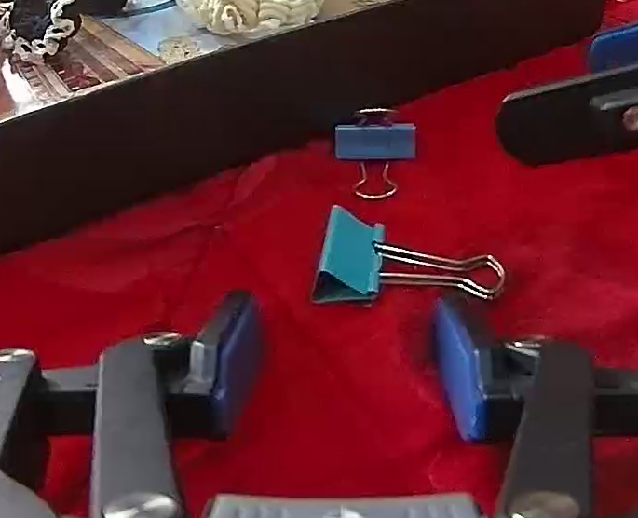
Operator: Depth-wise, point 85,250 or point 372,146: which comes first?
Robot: point 85,250
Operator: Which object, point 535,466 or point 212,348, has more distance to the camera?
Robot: point 212,348
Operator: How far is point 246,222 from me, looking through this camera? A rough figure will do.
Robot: 20cm
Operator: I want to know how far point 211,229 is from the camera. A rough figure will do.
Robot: 20cm
